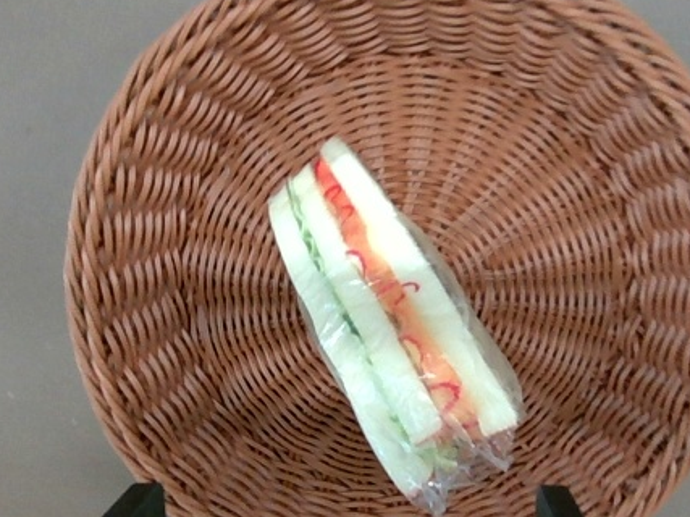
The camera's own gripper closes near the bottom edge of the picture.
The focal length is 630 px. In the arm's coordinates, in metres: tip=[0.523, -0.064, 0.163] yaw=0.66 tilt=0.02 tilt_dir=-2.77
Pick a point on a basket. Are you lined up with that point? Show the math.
Basket: at (511, 104)
Going straight down, the gripper lands at: (367, 431)
Gap right in the picture ≈ 0.062 m
Gap up in the picture ≈ 0.118 m
Picture right, in the arm's axes = (cos(yaw), sin(yaw)) = (cos(0.66), sin(0.66)) = (0.790, 0.613)
Picture up, in the arm's axes = (-sin(yaw), cos(yaw)) = (-0.613, 0.790)
Move = gap right × picture right + gap up × picture up = 0.062 × (0.790, 0.613) + 0.118 × (-0.613, 0.790) = (-0.023, 0.131) m
Target = tip + move = (0.523, -0.064) + (-0.023, 0.131) = (0.500, 0.067) m
Distance to move = √((-0.023)² + 0.131²) = 0.133 m
Lined up (within 0.02 m)? 0.133 ≥ 0.02, so no
